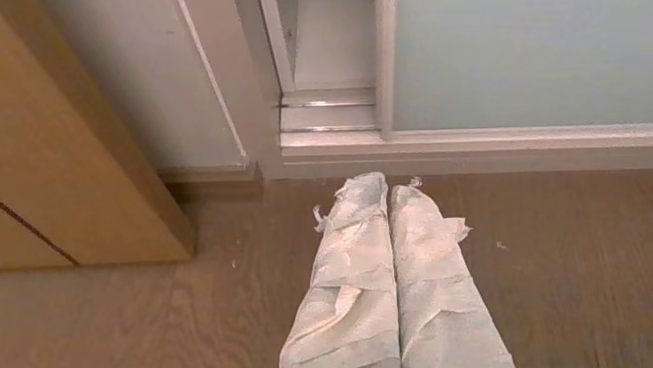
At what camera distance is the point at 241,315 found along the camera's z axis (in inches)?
28.00

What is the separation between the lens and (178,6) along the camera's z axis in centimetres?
52.1

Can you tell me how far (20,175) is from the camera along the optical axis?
544mm

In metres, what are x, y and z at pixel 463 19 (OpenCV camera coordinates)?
(0.133, -0.158, 0.569)

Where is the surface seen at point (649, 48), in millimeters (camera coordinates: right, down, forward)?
(334, -140, 602)

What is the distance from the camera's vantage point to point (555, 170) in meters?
0.776

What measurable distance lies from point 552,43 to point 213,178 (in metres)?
0.431

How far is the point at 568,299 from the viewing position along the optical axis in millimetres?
691

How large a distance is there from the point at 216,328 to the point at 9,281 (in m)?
0.296

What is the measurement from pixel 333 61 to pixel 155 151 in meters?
0.269

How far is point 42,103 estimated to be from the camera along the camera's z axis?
0.450 metres

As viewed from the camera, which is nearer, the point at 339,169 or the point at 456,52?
the point at 456,52

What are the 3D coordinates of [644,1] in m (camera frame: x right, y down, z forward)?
(0.298, -0.170, 0.548)

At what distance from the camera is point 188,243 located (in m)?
0.724

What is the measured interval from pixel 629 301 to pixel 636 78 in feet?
0.862

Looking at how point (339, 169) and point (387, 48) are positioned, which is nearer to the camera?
point (387, 48)

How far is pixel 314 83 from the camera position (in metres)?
0.787

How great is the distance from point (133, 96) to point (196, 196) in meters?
0.201

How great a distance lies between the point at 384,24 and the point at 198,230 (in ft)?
1.227

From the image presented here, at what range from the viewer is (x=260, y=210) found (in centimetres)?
78.2

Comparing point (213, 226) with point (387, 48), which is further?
point (213, 226)
